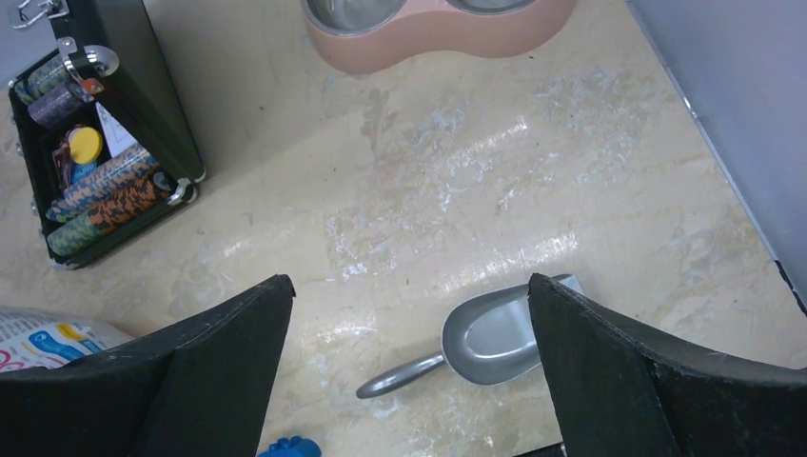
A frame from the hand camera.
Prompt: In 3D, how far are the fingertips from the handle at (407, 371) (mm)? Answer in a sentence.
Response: The gap is 262 millimetres.

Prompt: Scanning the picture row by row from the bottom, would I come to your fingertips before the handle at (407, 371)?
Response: No.

